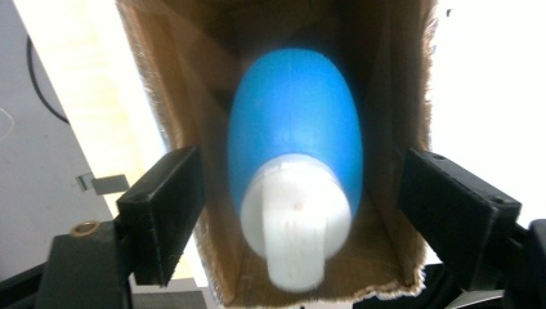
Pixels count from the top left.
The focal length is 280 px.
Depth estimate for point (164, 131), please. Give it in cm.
10.5 cm
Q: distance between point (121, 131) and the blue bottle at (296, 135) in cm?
27.1 cm
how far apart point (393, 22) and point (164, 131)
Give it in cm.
10.1 cm
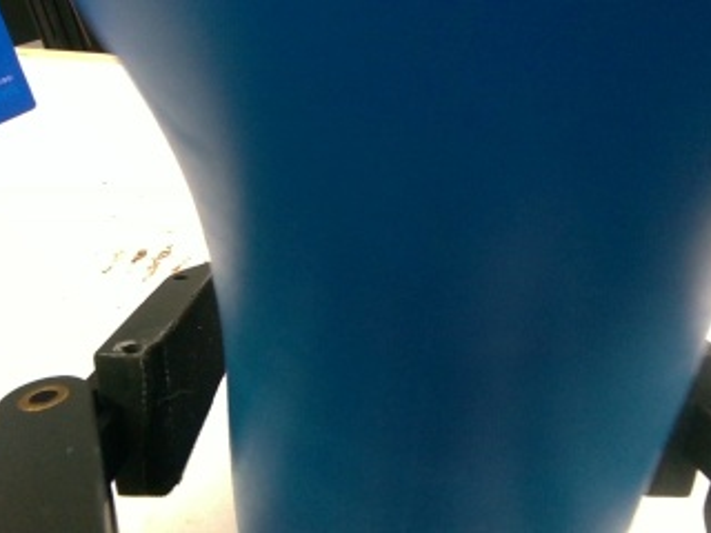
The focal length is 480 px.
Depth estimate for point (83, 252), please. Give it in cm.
23.1 cm
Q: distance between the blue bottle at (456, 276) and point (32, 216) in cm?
28.4 cm
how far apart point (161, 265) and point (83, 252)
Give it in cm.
4.4 cm
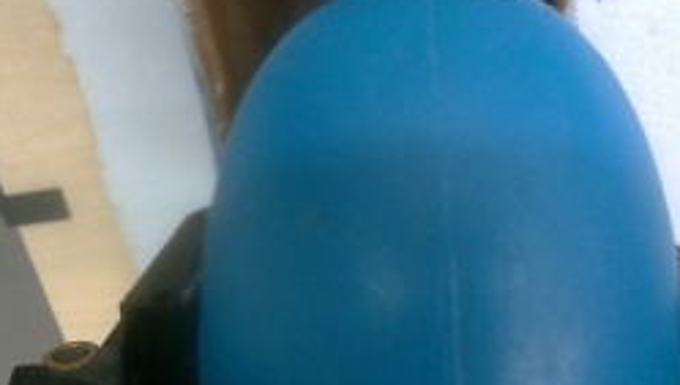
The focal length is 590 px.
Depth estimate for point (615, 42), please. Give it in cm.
30.7 cm
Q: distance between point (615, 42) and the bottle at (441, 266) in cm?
28.9 cm
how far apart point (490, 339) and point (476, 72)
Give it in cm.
3.3 cm
